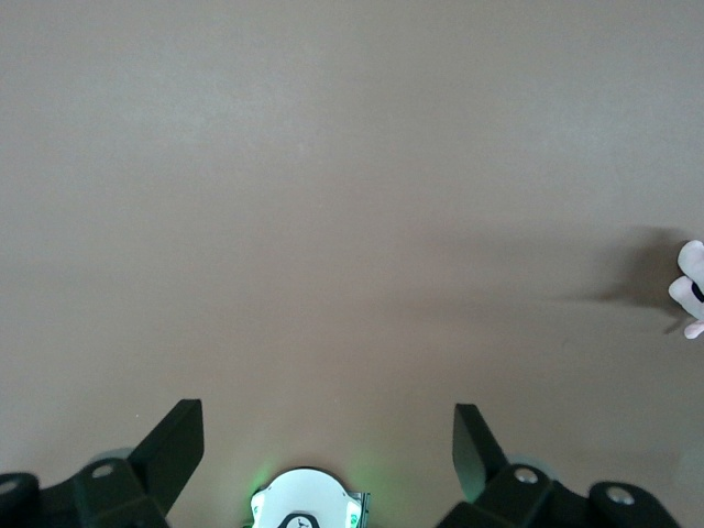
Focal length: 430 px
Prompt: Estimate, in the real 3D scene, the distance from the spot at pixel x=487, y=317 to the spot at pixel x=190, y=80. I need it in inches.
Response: 21.3 in

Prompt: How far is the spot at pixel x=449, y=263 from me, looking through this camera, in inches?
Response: 24.5 in

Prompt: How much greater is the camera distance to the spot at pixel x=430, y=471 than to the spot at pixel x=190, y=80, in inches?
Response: 4.8 in

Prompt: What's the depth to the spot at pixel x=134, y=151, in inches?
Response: 23.6 in

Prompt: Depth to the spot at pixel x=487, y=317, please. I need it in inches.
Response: 25.2 in

